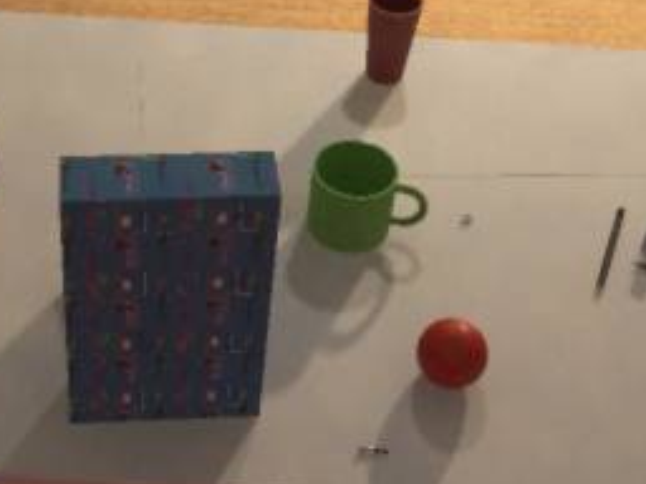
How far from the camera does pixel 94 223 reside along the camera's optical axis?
1.121 m

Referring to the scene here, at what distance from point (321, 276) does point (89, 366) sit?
31.5 centimetres

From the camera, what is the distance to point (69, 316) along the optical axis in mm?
1200

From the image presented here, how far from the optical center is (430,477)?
1316mm

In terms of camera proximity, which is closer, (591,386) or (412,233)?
(591,386)

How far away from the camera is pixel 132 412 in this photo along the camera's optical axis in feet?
4.303

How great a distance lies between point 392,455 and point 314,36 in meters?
0.634

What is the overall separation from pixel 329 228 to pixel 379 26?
289 mm

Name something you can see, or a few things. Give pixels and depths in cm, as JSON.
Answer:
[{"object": "mug", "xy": [357, 177], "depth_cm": 154.1}, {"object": "cup", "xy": [389, 31], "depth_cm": 163.3}, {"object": "box", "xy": [167, 283], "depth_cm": 118.7}]

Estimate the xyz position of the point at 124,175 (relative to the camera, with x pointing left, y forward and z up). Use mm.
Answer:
(162, 1126, 54)

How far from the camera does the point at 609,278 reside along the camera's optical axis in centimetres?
151.4

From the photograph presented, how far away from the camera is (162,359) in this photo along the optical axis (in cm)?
126.0

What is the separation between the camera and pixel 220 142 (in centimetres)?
160.3

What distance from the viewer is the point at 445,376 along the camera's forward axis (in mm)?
1353

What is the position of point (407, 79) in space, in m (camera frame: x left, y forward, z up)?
(-0.104, 1.714, 0.201)

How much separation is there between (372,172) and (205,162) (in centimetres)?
41.1
